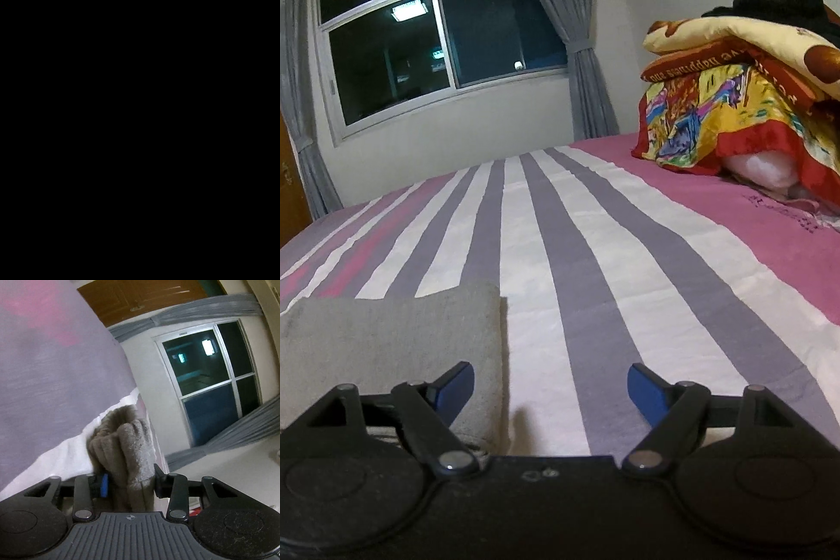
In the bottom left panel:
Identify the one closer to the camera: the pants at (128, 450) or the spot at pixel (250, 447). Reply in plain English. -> Depth-wise, of the pants at (128, 450) and the spot at pixel (250, 447), the nearer is the pants at (128, 450).
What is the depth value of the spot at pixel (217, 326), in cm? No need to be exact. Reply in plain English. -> In this image, the depth of the spot at pixel (217, 326) is roughly 163 cm.
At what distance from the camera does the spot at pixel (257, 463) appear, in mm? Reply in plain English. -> The range from the camera to the spot at pixel (257, 463) is 1792 mm.
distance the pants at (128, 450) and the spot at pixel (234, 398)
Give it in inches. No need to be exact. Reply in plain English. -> In the real scene, the pants at (128, 450) and the spot at pixel (234, 398) are separated by 90 in, point to point.
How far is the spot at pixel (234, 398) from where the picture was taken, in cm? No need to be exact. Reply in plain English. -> The spot at pixel (234, 398) sits 195 cm from the camera.
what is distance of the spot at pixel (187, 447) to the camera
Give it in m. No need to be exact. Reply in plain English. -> Relative to the camera, the spot at pixel (187, 447) sits at a depth of 2.04 m.
